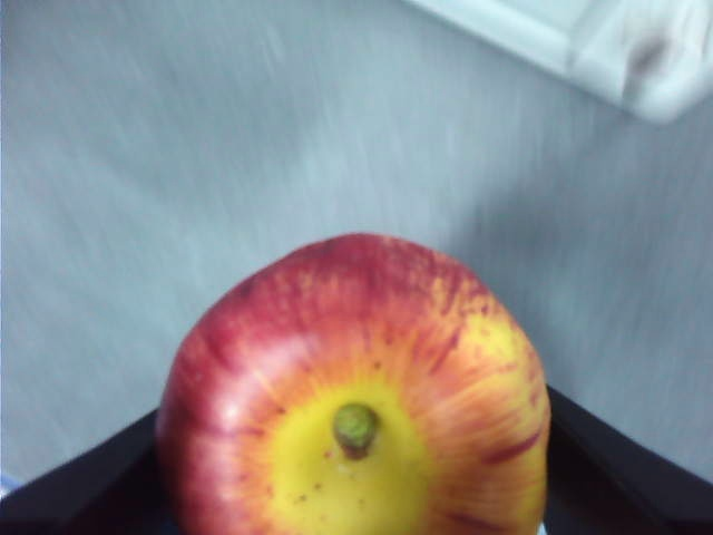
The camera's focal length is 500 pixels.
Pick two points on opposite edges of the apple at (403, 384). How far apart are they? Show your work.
Real size ≈ 6.1 cm
Endpoints: (166, 384), (545, 384)
Apparent size = 545 − 166 = 379 px
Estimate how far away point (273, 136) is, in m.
0.299
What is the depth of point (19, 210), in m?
0.291
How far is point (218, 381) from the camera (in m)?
0.074
